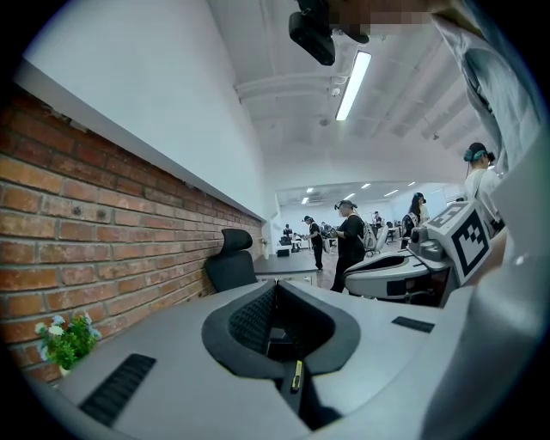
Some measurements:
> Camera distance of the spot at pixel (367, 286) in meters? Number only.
0.13
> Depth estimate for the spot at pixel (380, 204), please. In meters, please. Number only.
4.44
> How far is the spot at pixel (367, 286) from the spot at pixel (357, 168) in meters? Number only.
3.55
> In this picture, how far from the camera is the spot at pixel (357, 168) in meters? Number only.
2.81
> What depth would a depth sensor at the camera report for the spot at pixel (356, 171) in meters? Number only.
2.81
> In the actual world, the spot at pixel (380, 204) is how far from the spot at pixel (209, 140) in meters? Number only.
5.96
